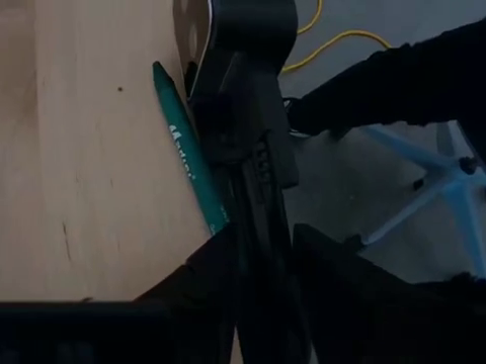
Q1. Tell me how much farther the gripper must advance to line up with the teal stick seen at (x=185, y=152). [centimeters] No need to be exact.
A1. 2 cm

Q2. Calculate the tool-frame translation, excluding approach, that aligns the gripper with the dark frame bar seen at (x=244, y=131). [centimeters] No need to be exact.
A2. 1 cm to the left, then 4 cm up

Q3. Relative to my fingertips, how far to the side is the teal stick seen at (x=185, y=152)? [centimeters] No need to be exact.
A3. 3 cm to the left

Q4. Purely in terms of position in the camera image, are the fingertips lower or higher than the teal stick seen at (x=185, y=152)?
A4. lower

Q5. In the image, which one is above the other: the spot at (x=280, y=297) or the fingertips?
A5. the fingertips

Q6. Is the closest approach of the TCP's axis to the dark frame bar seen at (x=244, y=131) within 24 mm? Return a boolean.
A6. false

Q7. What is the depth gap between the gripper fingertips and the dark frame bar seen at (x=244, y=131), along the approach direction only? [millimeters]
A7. 9 mm

